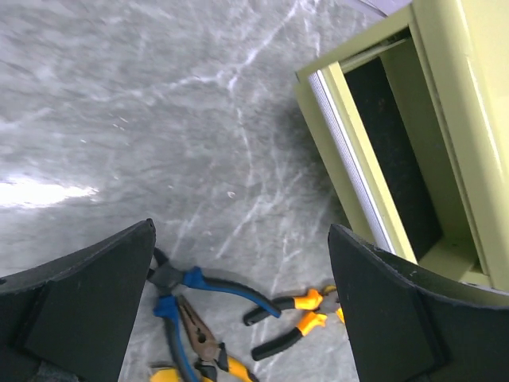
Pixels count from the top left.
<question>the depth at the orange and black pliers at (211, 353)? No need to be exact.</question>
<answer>~0.30 m.</answer>
